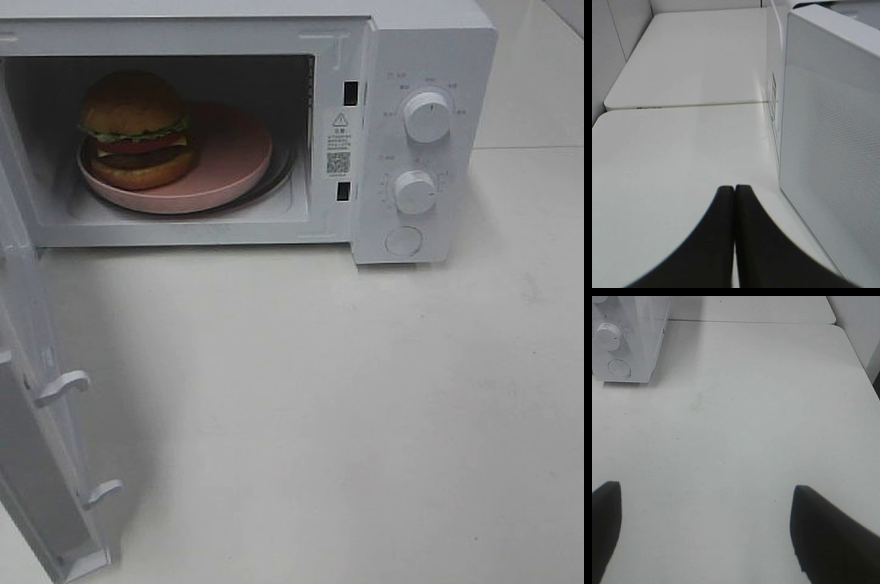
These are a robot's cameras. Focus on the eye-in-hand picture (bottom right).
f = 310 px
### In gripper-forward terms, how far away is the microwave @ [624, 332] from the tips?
377 millimeters.

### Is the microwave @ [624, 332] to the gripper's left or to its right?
Left.

